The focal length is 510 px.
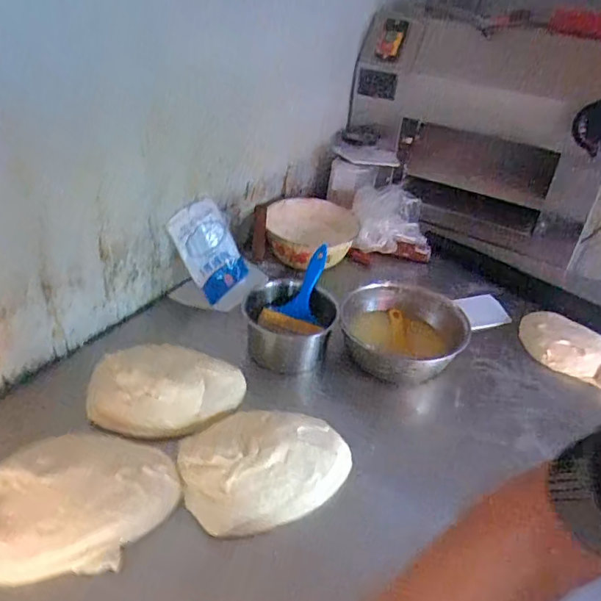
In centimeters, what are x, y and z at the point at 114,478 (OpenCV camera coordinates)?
(-20.9, 20.0, 57.3)

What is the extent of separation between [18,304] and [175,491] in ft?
1.081

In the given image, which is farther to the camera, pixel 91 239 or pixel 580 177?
pixel 580 177

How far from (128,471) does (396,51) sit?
941mm

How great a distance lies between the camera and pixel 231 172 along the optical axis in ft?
3.109

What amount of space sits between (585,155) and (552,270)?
0.286 metres

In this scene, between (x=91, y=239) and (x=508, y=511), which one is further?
(x=91, y=239)

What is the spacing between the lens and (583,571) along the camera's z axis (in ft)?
1.127

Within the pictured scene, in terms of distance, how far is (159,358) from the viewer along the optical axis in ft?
2.317

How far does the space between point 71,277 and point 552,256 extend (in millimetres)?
1046

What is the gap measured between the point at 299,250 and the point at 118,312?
34.5 centimetres

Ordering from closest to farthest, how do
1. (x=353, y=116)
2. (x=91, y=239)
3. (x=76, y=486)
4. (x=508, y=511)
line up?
(x=508, y=511) < (x=76, y=486) < (x=91, y=239) < (x=353, y=116)

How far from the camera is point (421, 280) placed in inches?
43.58

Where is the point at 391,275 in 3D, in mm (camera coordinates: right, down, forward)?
(198, -53, 1104)

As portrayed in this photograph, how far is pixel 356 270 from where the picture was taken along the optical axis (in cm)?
108.5

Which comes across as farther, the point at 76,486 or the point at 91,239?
the point at 91,239

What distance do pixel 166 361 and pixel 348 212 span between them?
0.520 metres

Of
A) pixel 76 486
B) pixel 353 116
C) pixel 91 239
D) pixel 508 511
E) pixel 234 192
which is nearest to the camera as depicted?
pixel 508 511

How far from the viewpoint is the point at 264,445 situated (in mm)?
619

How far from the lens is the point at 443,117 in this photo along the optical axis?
1.288 m

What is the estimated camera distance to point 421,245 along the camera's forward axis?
1077 millimetres

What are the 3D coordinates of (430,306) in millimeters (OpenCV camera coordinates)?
(221, 9, 868)

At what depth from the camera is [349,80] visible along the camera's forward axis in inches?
46.00
